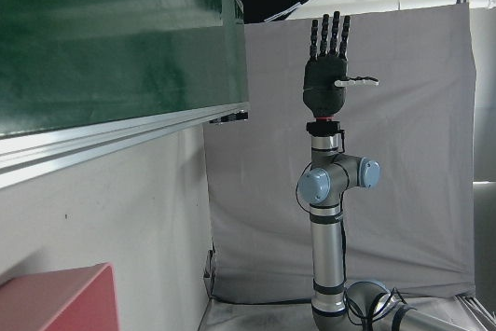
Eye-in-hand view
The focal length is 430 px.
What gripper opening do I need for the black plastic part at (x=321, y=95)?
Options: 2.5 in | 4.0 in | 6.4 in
4.0 in
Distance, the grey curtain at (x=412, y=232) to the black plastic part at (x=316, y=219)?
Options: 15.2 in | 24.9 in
24.9 in
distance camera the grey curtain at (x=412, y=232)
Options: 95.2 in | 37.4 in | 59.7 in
59.7 in
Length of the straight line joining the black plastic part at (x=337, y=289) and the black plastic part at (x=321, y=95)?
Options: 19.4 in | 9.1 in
19.4 in
